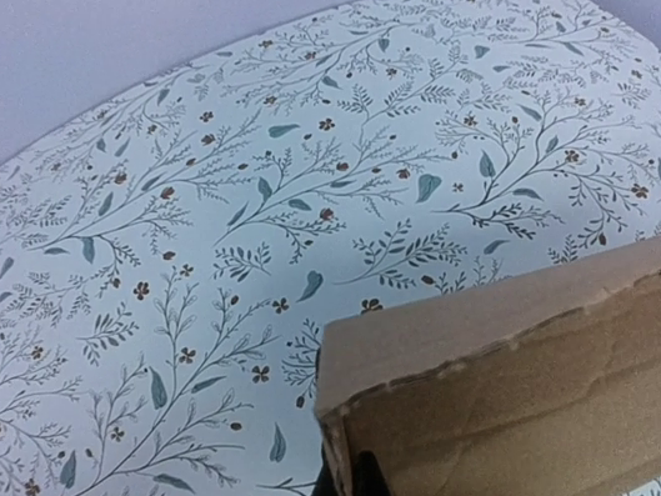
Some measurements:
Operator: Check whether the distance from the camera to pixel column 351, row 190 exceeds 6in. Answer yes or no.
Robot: Yes.
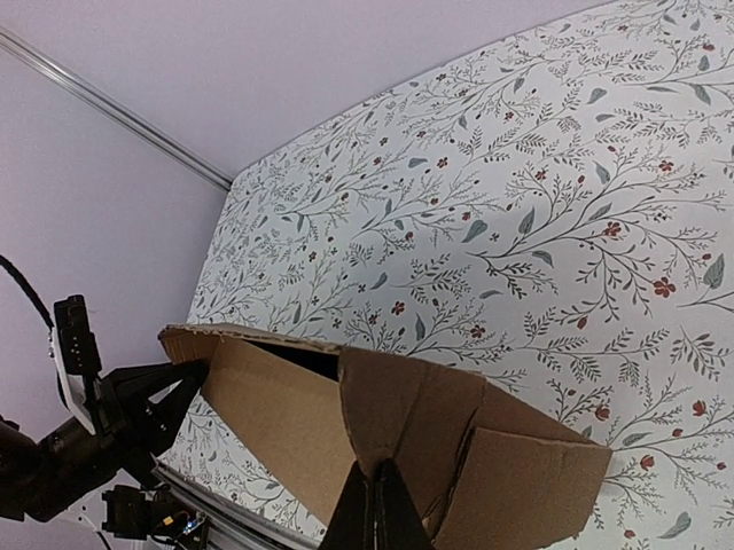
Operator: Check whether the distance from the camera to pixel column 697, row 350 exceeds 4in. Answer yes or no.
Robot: Yes.
